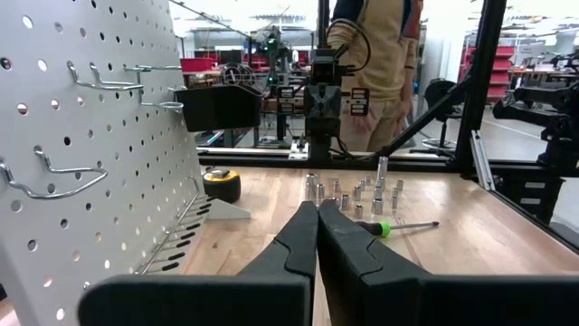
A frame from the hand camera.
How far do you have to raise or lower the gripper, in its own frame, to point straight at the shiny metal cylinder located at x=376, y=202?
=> Down: 0.186 m.
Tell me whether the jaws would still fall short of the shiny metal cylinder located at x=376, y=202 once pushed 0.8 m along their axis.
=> Nope.
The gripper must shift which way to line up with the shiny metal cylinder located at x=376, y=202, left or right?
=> right
